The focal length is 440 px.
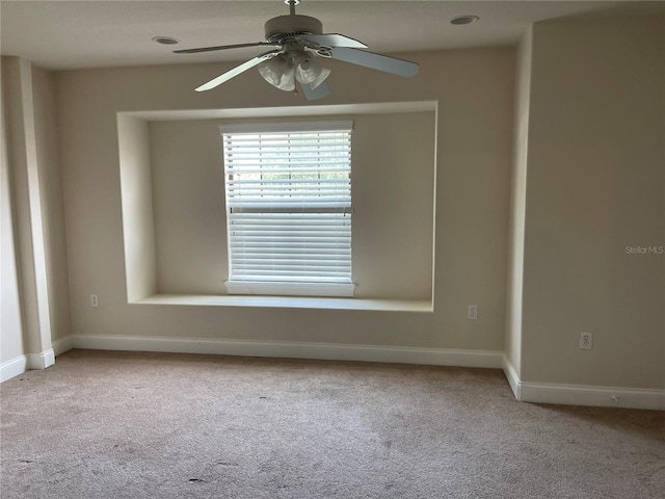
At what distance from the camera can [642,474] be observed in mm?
2262

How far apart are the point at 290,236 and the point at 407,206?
3.80 feet

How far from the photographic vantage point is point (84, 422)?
9.23 ft

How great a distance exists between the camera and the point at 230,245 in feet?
14.3

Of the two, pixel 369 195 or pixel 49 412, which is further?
pixel 369 195

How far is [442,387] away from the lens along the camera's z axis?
3283mm

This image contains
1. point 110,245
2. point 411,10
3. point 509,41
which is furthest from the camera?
point 110,245

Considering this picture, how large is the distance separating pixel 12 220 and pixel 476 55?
152 inches

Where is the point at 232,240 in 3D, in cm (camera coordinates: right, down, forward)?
(-100, -9, 437)

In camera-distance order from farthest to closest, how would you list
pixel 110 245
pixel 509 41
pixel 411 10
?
1. pixel 110 245
2. pixel 509 41
3. pixel 411 10

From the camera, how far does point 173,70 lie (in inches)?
146

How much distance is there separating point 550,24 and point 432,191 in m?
1.55

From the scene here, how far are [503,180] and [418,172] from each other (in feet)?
2.63

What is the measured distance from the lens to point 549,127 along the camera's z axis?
113 inches

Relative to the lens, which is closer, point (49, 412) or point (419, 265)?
point (49, 412)

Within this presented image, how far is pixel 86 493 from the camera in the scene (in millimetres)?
2137

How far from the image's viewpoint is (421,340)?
371 cm

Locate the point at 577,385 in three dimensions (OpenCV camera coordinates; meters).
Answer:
(1.68, 0.93, 3.02)

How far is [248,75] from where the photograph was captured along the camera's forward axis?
3.61 metres

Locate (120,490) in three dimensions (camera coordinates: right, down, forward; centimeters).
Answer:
(-104, 118, 216)

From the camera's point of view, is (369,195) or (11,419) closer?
(11,419)

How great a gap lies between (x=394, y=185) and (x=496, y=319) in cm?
145

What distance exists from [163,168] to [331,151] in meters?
1.69
